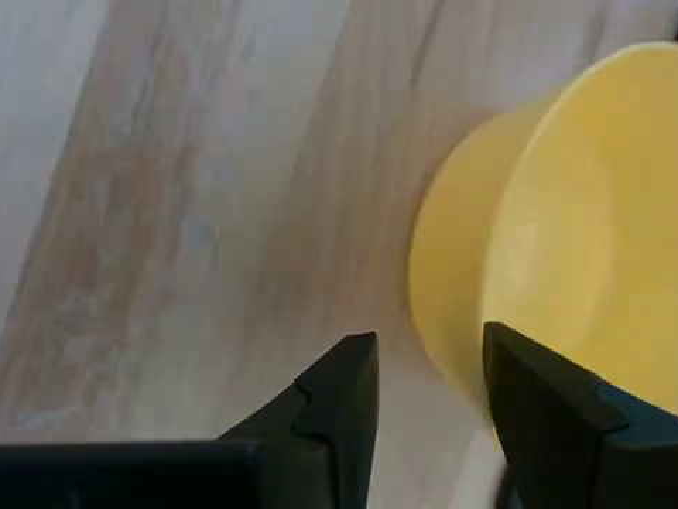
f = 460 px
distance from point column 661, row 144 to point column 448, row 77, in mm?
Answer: Around 77 mm
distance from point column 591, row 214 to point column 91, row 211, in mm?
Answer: Around 160 mm
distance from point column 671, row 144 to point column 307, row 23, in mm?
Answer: Around 124 mm
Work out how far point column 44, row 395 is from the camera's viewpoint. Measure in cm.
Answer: Around 10.4 cm
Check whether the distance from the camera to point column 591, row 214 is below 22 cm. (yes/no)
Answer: Yes
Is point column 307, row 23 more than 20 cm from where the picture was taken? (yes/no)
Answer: No
